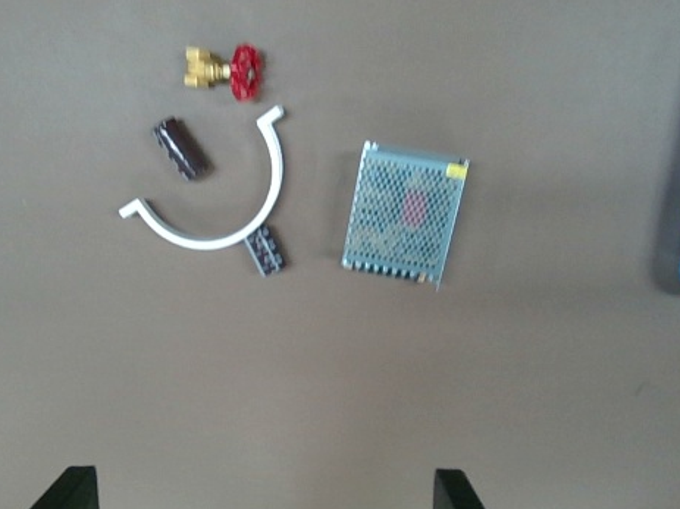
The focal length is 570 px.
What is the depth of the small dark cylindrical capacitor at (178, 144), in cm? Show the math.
True size ≈ 6.2 cm
Endpoints: (161, 121), (199, 173)
Size in the image = √((199 − 161)² + (173 − 121)²) = 64 px
Distance = focal length × true size / size in the image = 570 × 6.2 / 64 = 55.2 cm
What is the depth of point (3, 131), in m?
0.599
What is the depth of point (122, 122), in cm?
58.7
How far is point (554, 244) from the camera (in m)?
0.584
